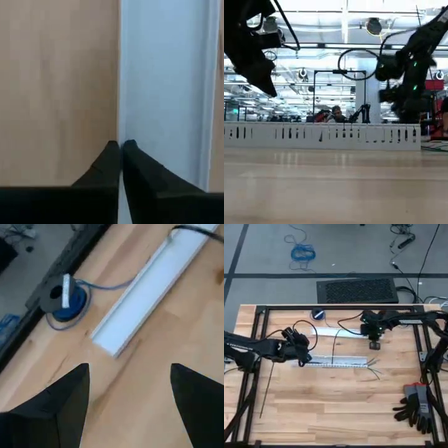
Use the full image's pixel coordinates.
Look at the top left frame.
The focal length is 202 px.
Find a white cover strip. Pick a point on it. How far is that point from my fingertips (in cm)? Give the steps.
Where the fingertips would meet: pixel (119, 147), depth ≈ 10.9 cm
White cover strip: pixel (165, 81), depth ≈ 12.3 cm
Forward = object depth − fingertip depth = 12.3 − 10.9 = 1.4 cm
Right of the fingertips ≈ 2.9 cm
Down from the fingertips ≈ -3.8 cm
Distance = √(forward² + right² + down²) = √(1.4² + 2.9² + (-3.8)²) = 5.0 cm
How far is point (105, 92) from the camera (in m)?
0.122
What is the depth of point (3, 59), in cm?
11.6
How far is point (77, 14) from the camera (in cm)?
11.5
